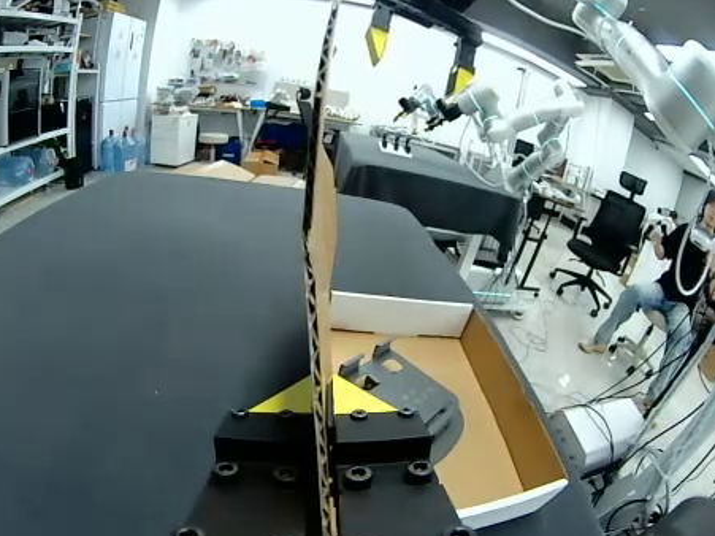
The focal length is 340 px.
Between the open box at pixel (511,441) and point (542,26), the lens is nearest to the open box at pixel (511,441).
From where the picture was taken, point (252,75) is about 4.05 m away.
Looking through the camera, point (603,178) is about 4.71 m away.
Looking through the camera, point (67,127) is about 2.20 m away.
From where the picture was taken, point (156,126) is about 3.09 m away.
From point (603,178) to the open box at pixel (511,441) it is 6.50 m.
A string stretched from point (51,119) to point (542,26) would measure 6.50 m.
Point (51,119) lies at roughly 1.96 m from the camera.
